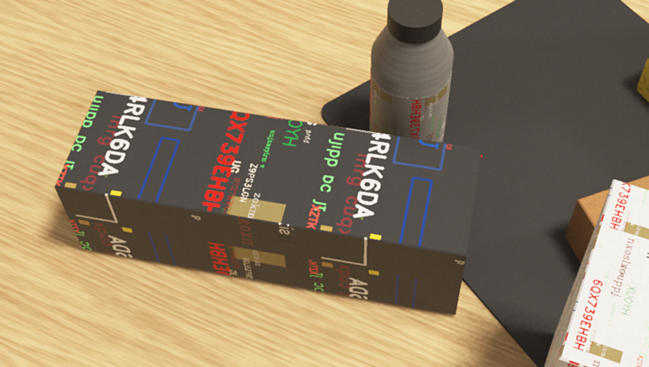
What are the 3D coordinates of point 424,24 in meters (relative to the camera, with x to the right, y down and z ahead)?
(0.053, -0.085, 0.519)

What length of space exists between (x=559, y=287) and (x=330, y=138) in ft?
0.519

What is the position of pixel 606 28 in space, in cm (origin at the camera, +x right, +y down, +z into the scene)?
(19.5, -10.7, 67.5)

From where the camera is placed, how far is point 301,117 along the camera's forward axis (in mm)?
643

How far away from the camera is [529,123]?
0.631m

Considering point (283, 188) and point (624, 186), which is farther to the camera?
point (283, 188)

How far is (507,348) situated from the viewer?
1.792 feet

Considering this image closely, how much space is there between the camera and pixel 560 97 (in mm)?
642

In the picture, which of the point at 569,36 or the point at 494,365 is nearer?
the point at 494,365

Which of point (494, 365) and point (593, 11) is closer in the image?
point (494, 365)

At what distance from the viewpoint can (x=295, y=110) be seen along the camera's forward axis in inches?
25.43

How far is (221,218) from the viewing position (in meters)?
0.521

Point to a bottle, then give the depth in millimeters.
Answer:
(411, 72), 540 millimeters

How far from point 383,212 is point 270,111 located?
0.160 meters

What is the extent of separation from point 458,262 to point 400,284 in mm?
45

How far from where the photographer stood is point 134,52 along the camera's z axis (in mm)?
679

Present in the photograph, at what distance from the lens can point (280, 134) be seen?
546 mm

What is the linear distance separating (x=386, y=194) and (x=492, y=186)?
10.9 centimetres
